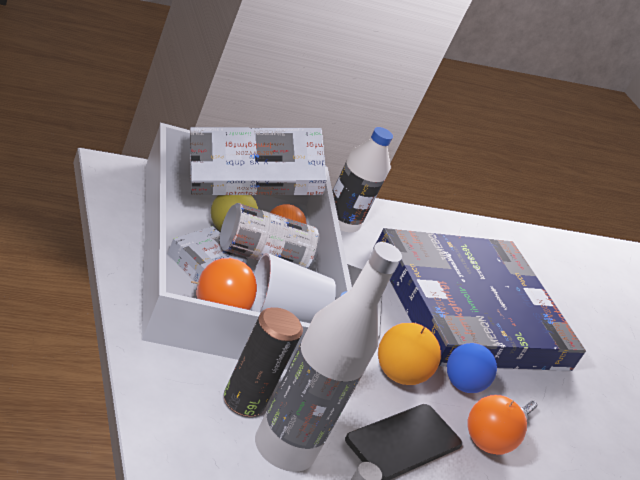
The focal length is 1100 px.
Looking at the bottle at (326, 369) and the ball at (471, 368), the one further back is the ball.
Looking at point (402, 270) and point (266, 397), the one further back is point (402, 270).
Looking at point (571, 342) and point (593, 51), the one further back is point (593, 51).
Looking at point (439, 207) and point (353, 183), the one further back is point (439, 207).
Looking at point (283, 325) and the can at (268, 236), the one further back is the can at (268, 236).
